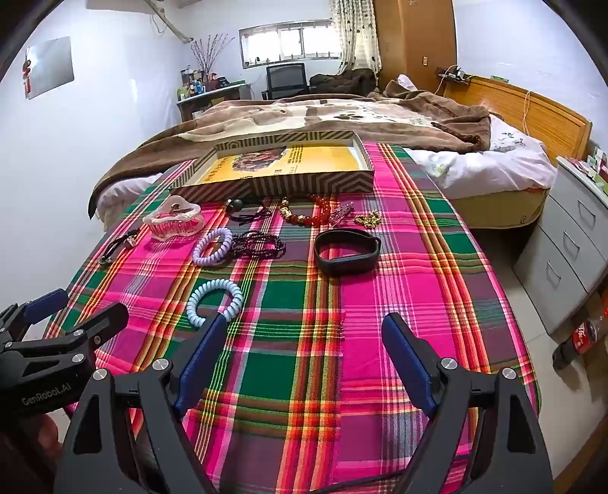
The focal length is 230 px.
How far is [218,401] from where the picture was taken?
0.137 m

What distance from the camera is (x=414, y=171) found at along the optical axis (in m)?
0.368

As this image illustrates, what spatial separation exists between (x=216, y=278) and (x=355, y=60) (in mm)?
2843

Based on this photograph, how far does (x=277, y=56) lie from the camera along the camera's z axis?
1.949 metres

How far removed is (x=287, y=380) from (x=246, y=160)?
43.2cm

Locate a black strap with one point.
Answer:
(347, 250)

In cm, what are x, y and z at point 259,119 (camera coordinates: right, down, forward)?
(-19.3, -61.0, 91.2)

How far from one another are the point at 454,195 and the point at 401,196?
0.416 metres

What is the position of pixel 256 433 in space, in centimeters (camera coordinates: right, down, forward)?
(-3.0, 11.8, 12.0)

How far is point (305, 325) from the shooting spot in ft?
0.595

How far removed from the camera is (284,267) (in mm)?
229

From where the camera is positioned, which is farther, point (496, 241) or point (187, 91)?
point (187, 91)

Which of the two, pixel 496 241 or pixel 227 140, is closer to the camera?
pixel 227 140

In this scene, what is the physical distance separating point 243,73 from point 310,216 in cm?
276.5

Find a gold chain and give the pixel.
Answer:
(369, 218)

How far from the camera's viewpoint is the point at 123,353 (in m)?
0.162

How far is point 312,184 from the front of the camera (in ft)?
1.040

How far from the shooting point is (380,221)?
0.270m

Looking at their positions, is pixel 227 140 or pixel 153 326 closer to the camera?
pixel 153 326
